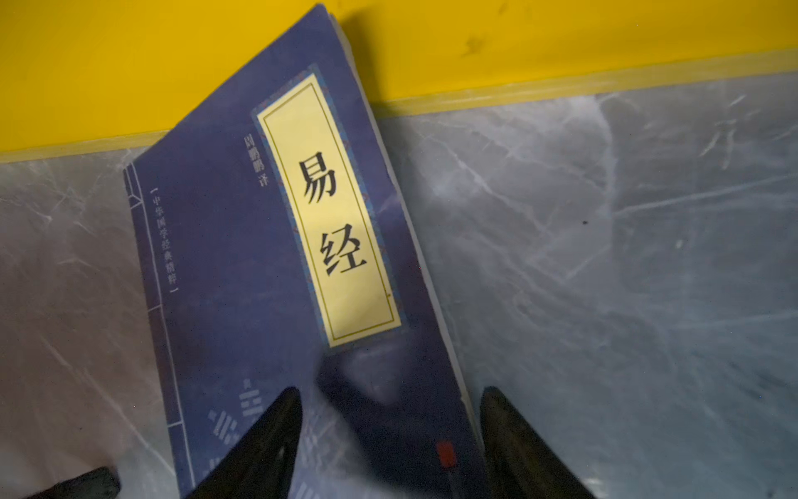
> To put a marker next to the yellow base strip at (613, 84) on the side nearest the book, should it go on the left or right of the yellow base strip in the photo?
left
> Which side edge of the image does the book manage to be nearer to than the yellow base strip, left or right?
left
